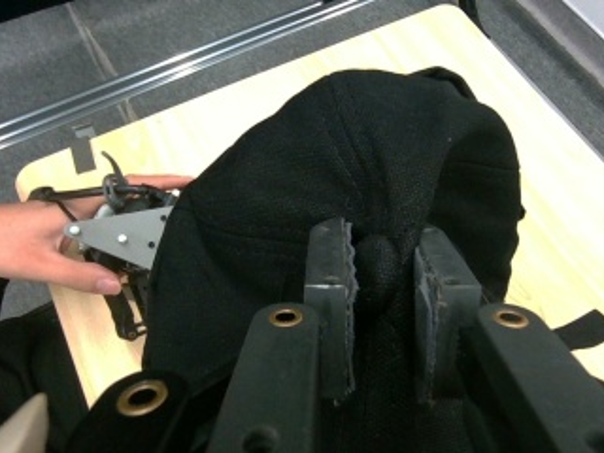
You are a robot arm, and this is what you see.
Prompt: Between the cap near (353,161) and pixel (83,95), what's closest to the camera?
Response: It's the cap near (353,161).

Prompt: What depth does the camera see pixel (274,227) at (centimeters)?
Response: It's about 12.1 cm away.

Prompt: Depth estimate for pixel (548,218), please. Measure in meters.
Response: Roughly 0.436 m.

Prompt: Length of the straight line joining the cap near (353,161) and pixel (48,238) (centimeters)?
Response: About 30.4 cm, straight-line.

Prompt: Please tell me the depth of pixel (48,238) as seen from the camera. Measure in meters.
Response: It's about 0.332 m away.

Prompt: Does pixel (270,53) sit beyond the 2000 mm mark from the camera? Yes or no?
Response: no

